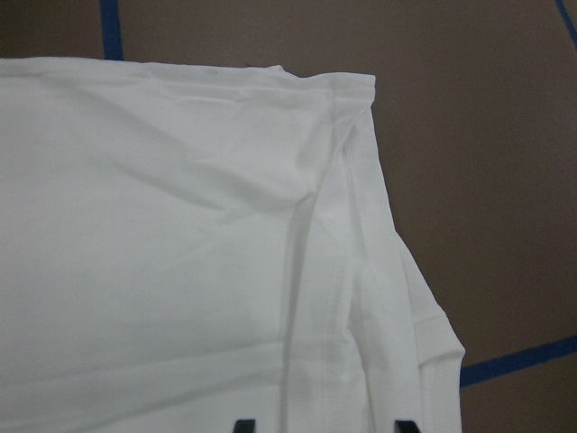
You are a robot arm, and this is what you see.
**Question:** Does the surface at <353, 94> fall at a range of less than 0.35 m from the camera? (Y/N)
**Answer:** Y.

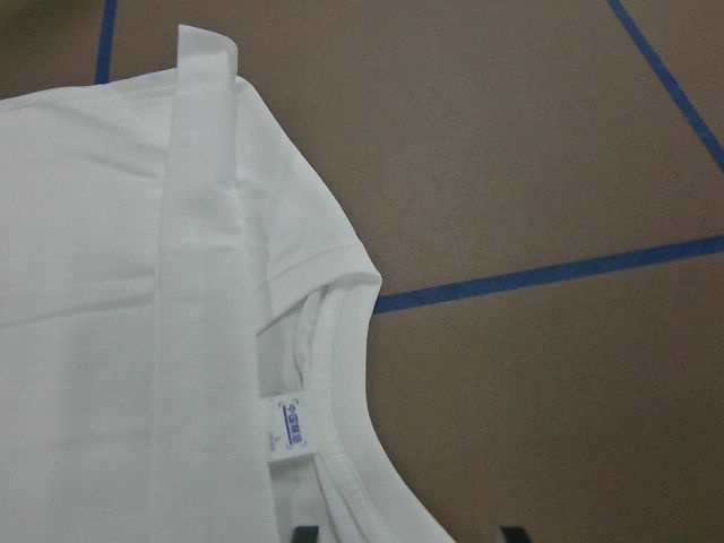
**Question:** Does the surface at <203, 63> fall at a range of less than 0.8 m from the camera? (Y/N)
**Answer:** Y.

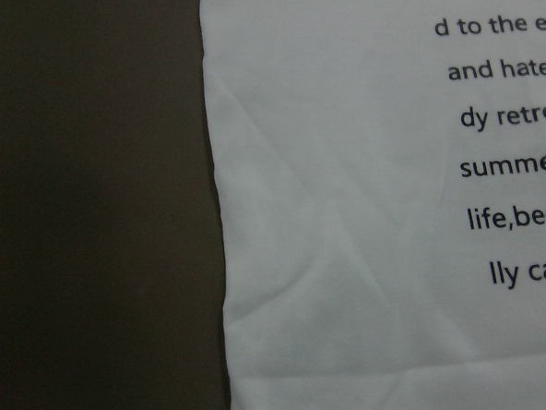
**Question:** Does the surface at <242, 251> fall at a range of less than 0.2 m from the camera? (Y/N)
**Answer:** Y.

